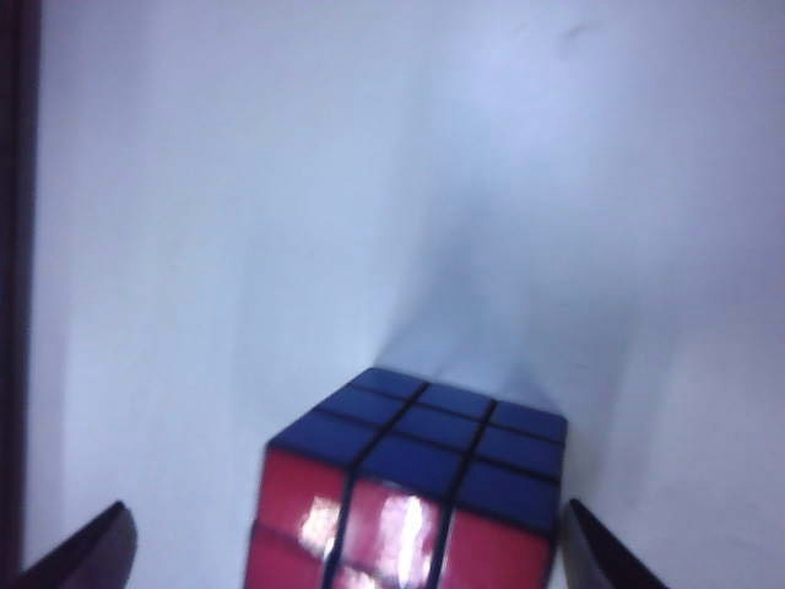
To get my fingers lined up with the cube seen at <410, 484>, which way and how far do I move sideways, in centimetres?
right: 1.1cm
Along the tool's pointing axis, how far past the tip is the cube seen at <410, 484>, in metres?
0.008m
